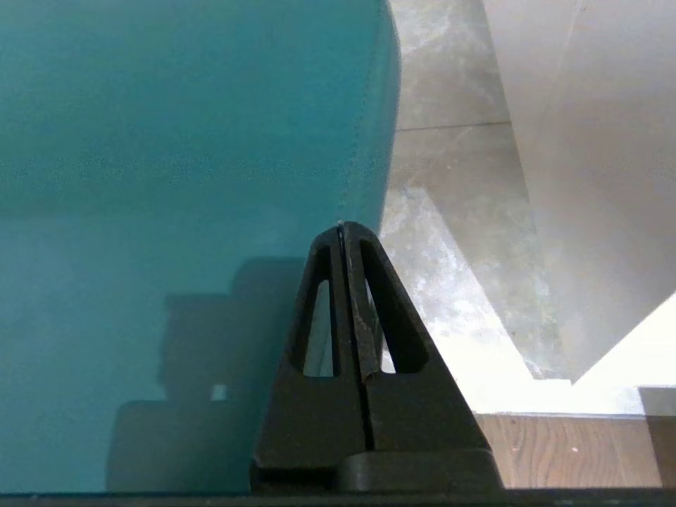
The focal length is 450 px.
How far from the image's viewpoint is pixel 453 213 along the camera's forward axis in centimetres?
88.3

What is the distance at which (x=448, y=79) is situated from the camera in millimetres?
1092

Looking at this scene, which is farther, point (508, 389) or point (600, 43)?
point (508, 389)

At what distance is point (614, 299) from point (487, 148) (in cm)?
56.5

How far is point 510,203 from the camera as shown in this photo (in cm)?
87.9

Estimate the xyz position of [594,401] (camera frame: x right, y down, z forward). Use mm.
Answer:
(366, 211, 671)

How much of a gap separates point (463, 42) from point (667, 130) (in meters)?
0.897

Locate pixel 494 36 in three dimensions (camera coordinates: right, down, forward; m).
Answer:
(0.329, -0.460, 0.981)

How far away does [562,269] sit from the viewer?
0.613 meters

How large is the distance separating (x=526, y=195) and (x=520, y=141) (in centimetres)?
12.3

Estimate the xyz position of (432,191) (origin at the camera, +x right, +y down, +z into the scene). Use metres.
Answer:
(0.185, -0.124, 0.920)

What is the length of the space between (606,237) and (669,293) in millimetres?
119

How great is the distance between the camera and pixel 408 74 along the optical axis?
1.119 meters

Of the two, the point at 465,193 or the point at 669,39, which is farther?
the point at 465,193

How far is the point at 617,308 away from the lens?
18.06 inches

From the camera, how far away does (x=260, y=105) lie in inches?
8.00

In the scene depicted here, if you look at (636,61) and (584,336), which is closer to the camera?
(636,61)

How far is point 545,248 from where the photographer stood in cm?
68.0

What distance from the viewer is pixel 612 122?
18.12 inches

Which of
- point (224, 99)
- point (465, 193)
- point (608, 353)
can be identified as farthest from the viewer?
point (465, 193)

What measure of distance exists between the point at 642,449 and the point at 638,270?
0.356m

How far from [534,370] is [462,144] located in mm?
491

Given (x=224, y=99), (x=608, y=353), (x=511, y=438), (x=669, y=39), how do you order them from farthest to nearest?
1. (x=511, y=438)
2. (x=608, y=353)
3. (x=669, y=39)
4. (x=224, y=99)
